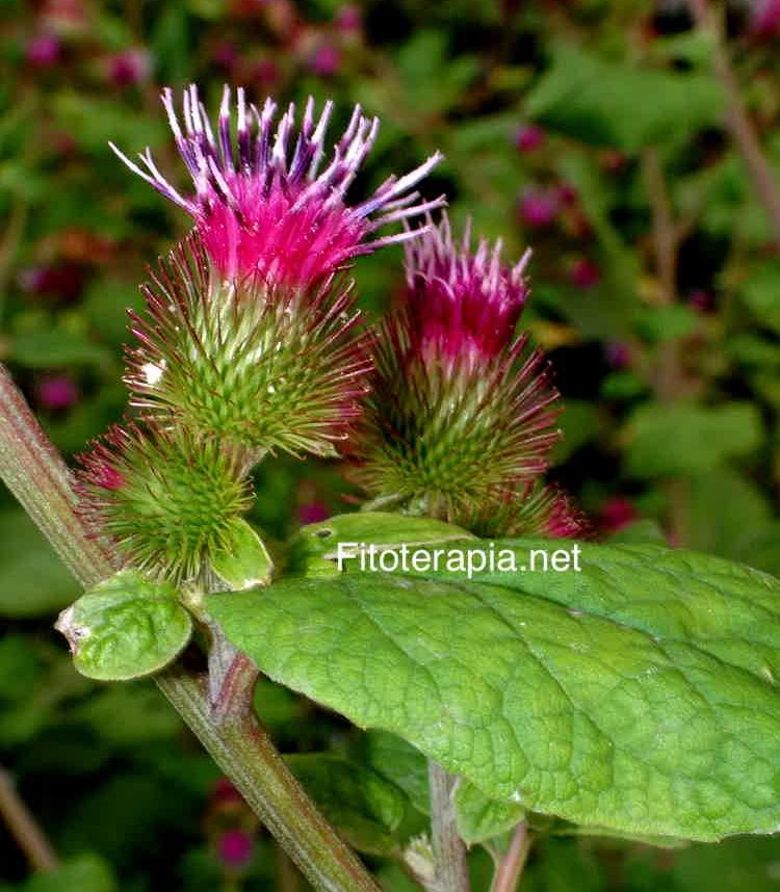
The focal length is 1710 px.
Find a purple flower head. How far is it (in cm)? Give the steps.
Position in the image: (280, 188)
Edges: (114, 148), (414, 232)
Size in pixels = √((414 - 114)² + (232 - 148)²) = 312 px
Actual size ≈ 2.7 cm
Depth = focal length · actual size / size in pixels = 1710 · 2.7 / 312 = 14.8 cm
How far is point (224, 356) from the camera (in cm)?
14.9
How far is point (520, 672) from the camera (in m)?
0.128
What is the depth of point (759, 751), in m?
0.129
